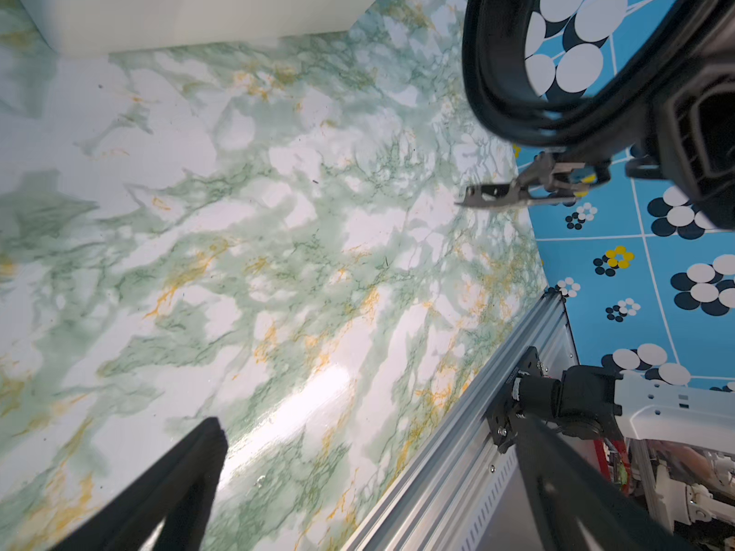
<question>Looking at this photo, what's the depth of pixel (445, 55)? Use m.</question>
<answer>0.513 metres.</answer>
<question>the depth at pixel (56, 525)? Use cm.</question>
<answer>17.8 centimetres.</answer>
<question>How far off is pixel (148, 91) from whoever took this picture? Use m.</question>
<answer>0.220 metres.</answer>
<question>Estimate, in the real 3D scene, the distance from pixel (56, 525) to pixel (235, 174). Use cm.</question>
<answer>23.5 centimetres.</answer>
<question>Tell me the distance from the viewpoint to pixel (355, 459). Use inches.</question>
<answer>12.5 inches.</answer>
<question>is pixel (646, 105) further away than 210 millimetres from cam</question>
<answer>No.</answer>
